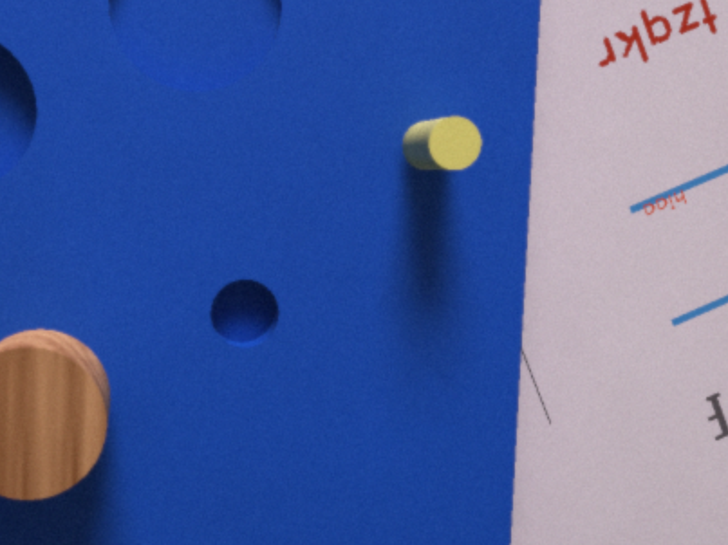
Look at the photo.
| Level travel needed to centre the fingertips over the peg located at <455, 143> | 60 mm |
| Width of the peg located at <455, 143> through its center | 9 mm |
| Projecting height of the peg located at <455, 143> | 19 mm |
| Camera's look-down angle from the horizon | 77° |
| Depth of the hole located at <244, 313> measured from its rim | 6 mm |
